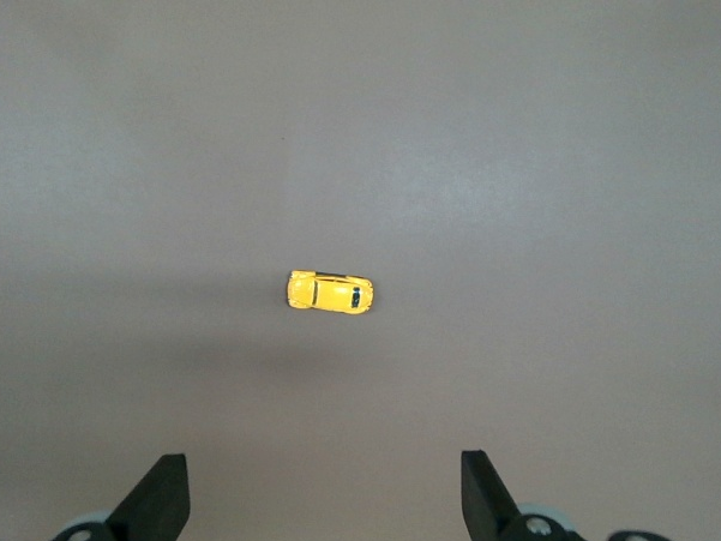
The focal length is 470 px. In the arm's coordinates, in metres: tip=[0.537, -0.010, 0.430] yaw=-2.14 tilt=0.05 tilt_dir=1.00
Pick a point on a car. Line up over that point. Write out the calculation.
Car: at (334, 293)
Spot straight below the gripper: (360, 301)
Gap right in the picture ≈ -0.030 m
Gap up in the picture ≈ 0.010 m
Picture right, in the arm's axes = (cos(yaw), sin(yaw)) = (cos(-2.14), sin(-2.14)) = (-0.539, -0.842)
Picture up, in the arm's axes = (-sin(yaw), cos(yaw)) = (0.842, -0.539)
Move = gap right × picture right + gap up × picture up = -0.030 × (-0.539, -0.842) + 0.010 × (0.842, -0.539) = (0.025, 0.020) m
Target = tip + move = (0.537, -0.010) + (0.025, 0.020) = (0.562, 0.010) m
Distance to move = √(0.025² + 0.020²) = 0.032 m
Lined up already (within 0.02 m)? 0.032 ≥ 0.02, so no
